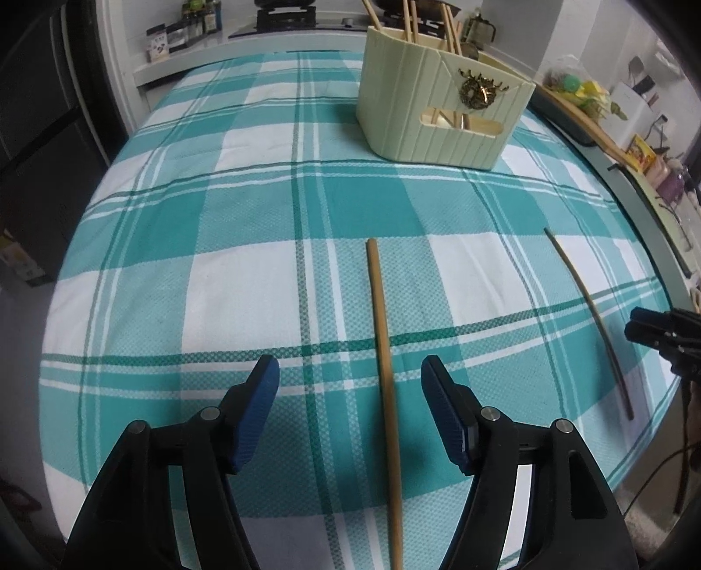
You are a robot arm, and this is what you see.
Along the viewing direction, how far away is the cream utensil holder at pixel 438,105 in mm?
approx. 186 millimeters
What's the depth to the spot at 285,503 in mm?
approx. 107 millimeters
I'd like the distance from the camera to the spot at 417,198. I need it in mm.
approx. 220 millimeters
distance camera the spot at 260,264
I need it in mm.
approx. 174 millimeters
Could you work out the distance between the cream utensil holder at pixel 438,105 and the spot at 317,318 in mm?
approx. 204 millimeters
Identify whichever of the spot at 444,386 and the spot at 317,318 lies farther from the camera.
the spot at 317,318
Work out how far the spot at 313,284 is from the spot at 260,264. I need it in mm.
approx. 39 millimeters
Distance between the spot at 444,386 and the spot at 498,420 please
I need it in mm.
approx. 26 millimeters
